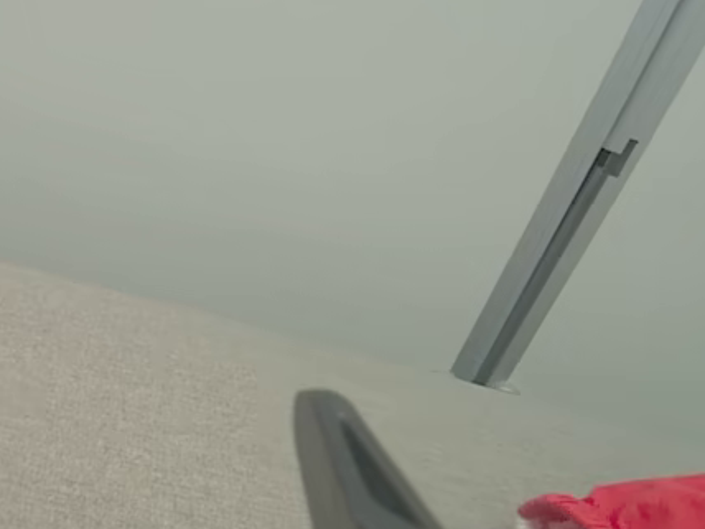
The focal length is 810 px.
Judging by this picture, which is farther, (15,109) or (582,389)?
(582,389)

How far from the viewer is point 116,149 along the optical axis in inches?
28.37

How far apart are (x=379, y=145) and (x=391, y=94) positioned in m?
0.04

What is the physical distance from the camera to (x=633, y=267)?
866 millimetres

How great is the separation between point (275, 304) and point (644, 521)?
506mm

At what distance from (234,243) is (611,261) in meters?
0.36

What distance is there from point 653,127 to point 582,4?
13.5 centimetres

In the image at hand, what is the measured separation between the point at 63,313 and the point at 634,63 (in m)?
0.57

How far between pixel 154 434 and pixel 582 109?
0.57 m

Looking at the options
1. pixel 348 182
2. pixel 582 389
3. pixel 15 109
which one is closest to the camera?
pixel 15 109

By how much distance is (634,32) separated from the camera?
77.1 cm

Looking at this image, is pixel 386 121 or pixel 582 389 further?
pixel 582 389

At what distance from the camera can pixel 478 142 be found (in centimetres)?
78.3

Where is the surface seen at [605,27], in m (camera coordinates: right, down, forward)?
(0.203, -0.195, 0.764)

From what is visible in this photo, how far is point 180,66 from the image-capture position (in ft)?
2.32

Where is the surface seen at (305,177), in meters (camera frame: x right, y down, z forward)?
(-0.045, -0.079, 0.764)

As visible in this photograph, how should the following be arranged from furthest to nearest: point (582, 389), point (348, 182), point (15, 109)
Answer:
point (582, 389) > point (348, 182) > point (15, 109)

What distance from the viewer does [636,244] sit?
0.86m

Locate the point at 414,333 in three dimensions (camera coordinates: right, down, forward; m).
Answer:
(0.059, 0.071, 0.847)

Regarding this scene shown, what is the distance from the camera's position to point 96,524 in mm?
272

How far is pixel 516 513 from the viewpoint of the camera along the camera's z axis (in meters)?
0.39

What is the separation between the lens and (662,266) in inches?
34.20
